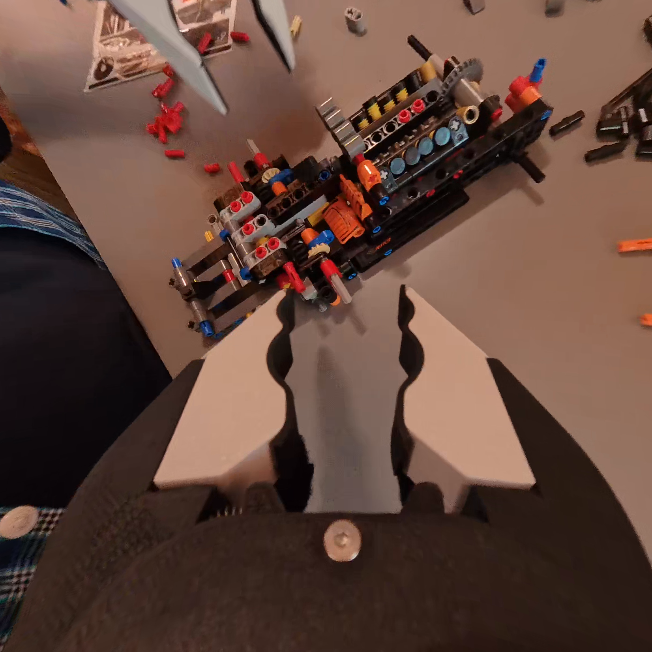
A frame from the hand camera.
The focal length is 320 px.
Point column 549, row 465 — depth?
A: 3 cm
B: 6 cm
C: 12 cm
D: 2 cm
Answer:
B
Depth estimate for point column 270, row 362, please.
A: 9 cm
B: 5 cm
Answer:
A
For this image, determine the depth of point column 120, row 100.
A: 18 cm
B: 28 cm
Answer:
B
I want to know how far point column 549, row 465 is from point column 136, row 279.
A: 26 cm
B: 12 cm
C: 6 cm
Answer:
A
